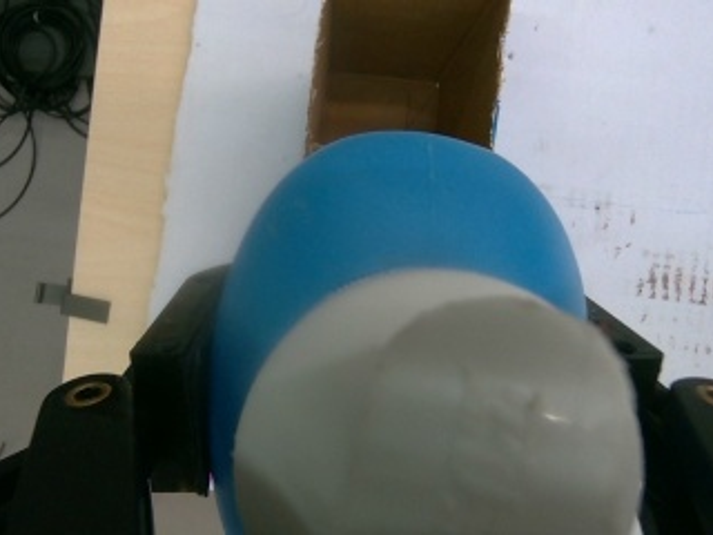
I'd like the distance from the camera to the box at (x=402, y=72).
A. 15.7 inches
B. 7.2 inches
C. 3.3 inches
D. 1.5 inches
A. 15.7 inches
What's the distance to point (x=116, y=154) from the camera position?
A. 4.3 inches
B. 31.0 inches
C. 16.1 inches
D. 8.3 inches
C. 16.1 inches
Compute the depth of point (x=489, y=70) in camera coordinates.
A. 10.6 inches
B. 30.3 inches
C. 18.0 inches
D. 6.3 inches
A. 10.6 inches
Estimate the distance between the camera and point (x=547, y=146).
A. 8.6 inches
B. 16.8 inches
B. 16.8 inches
Distance from camera to point (x=609, y=43) minus distance to point (x=669, y=444): what is it?
A. 4.1 inches
B. 13.6 inches
C. 7.5 inches
B. 13.6 inches
depth from camera for point (x=45, y=313)
A. 38.0 inches
B. 182.8 inches
C. 400.9 inches
D. 83.3 inches
A. 38.0 inches
Work out how far point (x=489, y=70) is from the box at (x=402, y=72).
A. 5.7 inches
B. 12.3 inches
A. 5.7 inches
Can you estimate how far point (x=669, y=444) is from point (x=547, y=146)?
A. 15.2 inches
B. 8.4 inches
A. 15.2 inches
